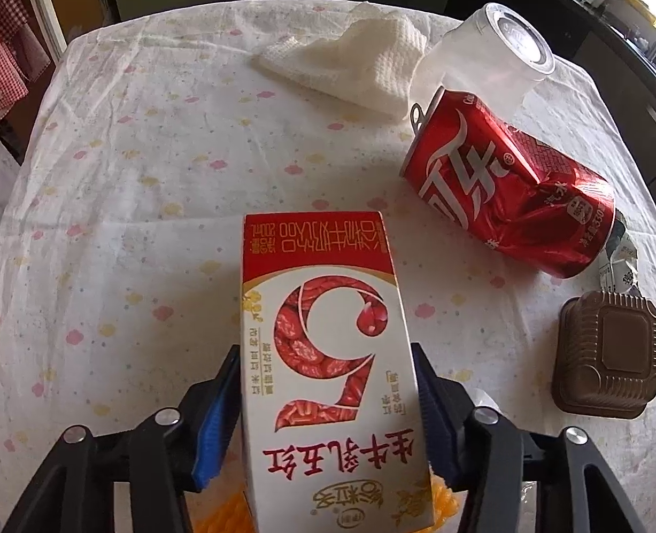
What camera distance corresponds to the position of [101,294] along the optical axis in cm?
13.0

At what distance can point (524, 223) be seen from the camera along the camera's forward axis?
0.13 m

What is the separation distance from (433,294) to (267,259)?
3.37 inches

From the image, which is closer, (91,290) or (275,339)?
(275,339)

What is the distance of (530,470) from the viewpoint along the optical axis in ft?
0.20

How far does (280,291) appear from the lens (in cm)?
10.1

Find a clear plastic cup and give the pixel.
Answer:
(490, 54)

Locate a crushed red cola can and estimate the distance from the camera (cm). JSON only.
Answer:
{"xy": [507, 187], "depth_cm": 12.5}

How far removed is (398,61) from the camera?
181 mm

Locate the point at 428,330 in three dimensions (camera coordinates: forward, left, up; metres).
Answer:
(0.145, -0.046, -0.029)

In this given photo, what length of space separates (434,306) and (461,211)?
46 millimetres

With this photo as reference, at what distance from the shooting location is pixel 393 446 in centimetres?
8.1

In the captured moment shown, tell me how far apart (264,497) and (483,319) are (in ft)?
0.42

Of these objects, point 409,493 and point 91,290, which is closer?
point 409,493

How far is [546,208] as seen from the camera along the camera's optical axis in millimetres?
123

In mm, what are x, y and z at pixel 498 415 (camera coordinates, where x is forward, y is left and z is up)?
(73, -46, -39)

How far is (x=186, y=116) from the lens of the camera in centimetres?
17.8

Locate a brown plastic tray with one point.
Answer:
[608,354]

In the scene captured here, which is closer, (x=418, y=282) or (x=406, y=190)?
(x=418, y=282)

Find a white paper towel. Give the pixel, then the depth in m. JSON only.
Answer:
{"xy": [357, 58], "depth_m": 0.187}

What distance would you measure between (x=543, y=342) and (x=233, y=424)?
16.0cm
